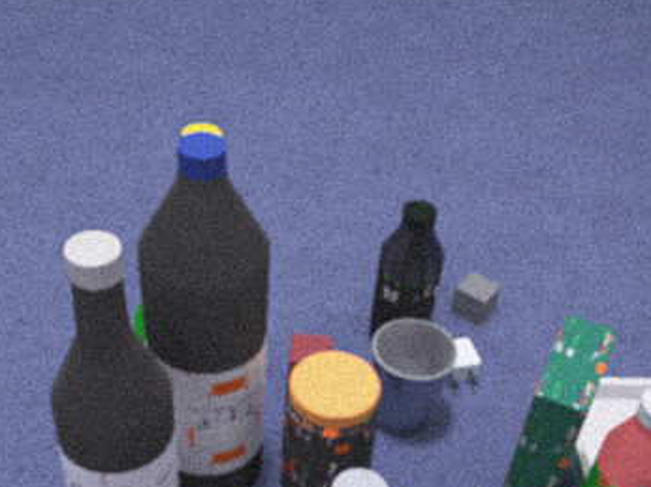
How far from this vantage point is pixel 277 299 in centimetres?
94.4

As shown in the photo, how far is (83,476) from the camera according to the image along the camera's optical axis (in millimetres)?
587

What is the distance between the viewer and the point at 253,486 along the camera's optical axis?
0.761 metres

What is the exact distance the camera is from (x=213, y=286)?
0.599 metres

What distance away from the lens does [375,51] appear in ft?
4.470

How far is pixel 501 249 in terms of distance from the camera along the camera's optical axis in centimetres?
103.5

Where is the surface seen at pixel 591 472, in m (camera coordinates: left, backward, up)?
(-0.199, -0.687, -0.171)

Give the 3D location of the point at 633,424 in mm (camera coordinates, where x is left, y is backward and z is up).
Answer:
(-215, -649, -126)

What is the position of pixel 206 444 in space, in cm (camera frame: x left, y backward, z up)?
(9.0, -69.4, -15.1)

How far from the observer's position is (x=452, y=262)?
101.1 cm

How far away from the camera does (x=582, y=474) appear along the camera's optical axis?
2.531 feet

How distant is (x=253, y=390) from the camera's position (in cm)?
68.3
